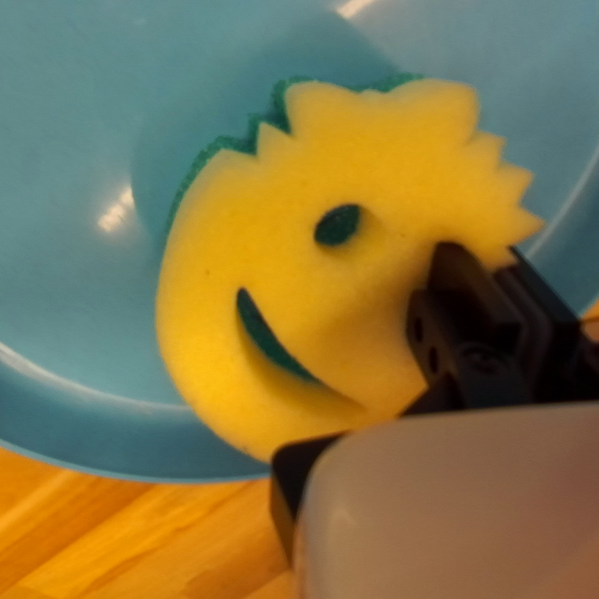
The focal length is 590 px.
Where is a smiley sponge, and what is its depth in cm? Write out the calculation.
Location: (367, 177)
Edge pixels: (205, 422), (447, 81)
Size in pixels = sqrt((447 - 205)^2 + (422 - 81)^2) = 418 px
Physical size: about 10.4 cm
Distance = focal length * physical size / size in pixels = 590 * 10.4 / 418 = 14.7 cm
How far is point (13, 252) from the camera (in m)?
0.169
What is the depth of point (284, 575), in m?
0.305
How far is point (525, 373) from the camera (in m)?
0.119
